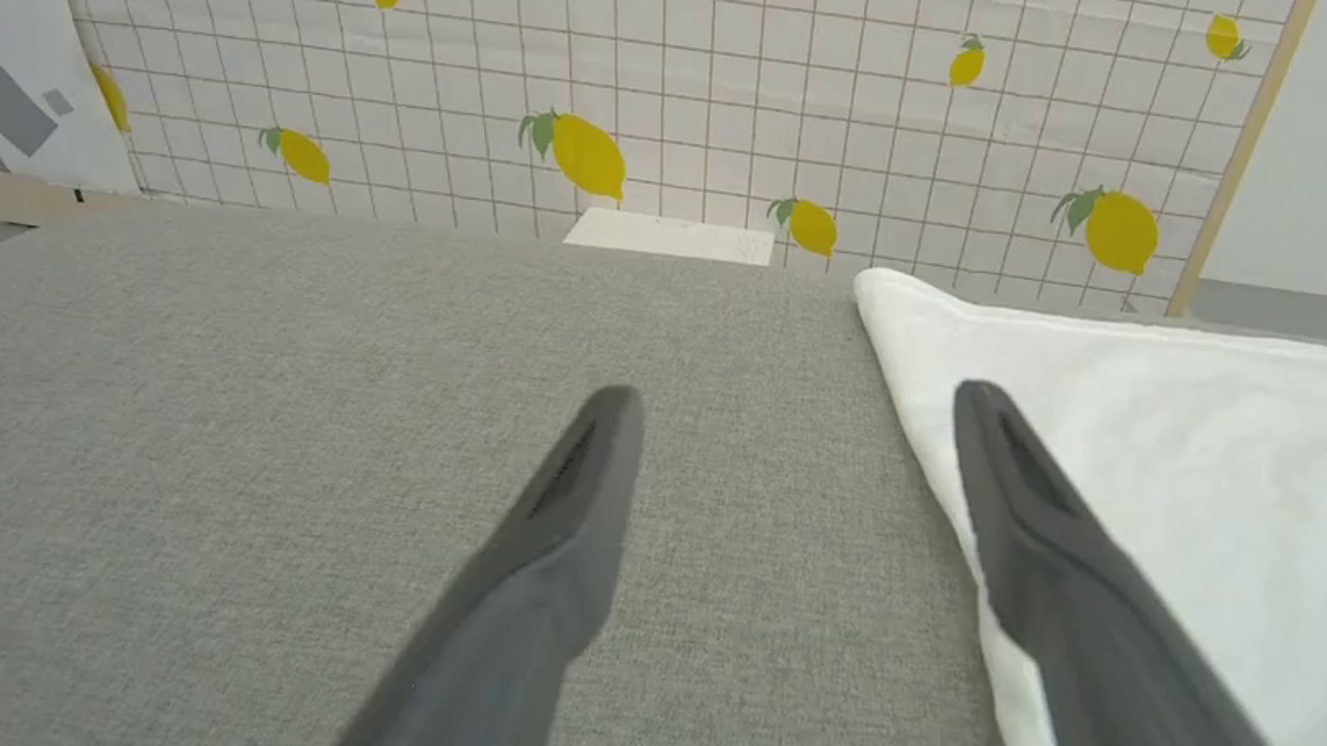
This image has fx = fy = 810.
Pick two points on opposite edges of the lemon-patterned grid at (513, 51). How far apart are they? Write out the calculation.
True size ~ 126.8 cm
Edge pixels: (90, 51), (1272, 51)
Apparent size = 1272 - 90 = 1182 px
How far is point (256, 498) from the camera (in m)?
0.24
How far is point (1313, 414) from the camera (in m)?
0.32
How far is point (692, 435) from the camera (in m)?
0.28
